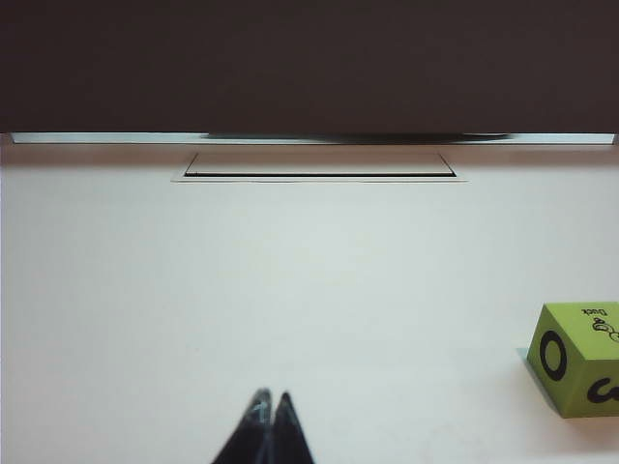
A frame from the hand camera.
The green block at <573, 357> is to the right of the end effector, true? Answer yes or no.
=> yes
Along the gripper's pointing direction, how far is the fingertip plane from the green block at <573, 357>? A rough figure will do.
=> About 0.13 metres along the axis.
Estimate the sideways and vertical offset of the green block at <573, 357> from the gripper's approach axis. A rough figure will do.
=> It's 0.16 metres to the right and 0.11 metres down in the gripper's frame.
